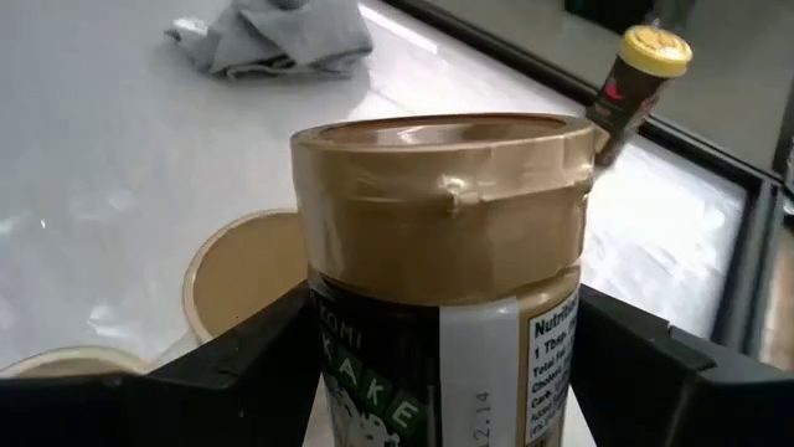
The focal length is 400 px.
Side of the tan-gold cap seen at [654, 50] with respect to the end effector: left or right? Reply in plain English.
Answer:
Horizontally, the tan-gold cap seen at [654, 50] is offset from the gripper to the right.
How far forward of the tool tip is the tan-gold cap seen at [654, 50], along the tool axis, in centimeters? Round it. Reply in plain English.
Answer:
The fingertips would draw even with the tan-gold cap seen at [654, 50] after a forward move of 22 centimeters.
